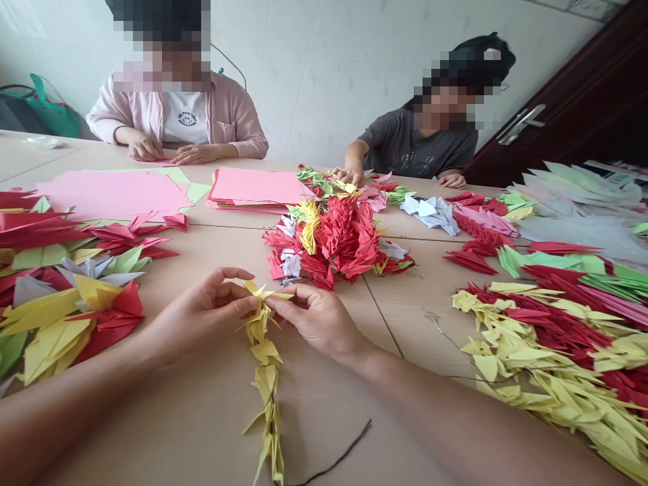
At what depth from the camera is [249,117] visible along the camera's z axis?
70.9 cm

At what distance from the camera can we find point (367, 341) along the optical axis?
228 millimetres

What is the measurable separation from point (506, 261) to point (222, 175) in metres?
0.708

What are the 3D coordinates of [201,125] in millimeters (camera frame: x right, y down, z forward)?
(-398, -508, 628)

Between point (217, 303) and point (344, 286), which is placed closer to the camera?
point (217, 303)

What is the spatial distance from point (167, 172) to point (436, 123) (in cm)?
92.2

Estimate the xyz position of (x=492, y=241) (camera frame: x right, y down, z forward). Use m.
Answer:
(0.398, -0.006, 0.618)

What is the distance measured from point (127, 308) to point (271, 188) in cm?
42.7

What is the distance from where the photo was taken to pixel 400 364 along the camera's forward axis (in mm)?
214

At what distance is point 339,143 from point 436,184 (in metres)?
1.120

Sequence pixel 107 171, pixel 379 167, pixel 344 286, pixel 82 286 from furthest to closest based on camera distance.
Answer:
1. pixel 379 167
2. pixel 107 171
3. pixel 344 286
4. pixel 82 286

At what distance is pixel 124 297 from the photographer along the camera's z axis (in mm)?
197

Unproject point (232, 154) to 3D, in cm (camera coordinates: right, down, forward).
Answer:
(-30.8, -39.4, 66.8)

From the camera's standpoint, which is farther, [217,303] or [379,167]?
[379,167]

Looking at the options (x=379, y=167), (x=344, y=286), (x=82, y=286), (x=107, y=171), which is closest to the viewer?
(x=82, y=286)

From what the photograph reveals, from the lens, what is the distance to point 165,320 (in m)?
0.161

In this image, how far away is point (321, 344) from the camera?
0.205 metres

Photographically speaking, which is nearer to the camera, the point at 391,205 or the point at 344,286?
the point at 344,286

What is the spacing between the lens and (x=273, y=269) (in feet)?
1.038

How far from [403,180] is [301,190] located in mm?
559

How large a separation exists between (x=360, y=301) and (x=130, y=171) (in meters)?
0.669

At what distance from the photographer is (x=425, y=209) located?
0.627m

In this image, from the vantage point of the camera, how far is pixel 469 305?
36.2cm
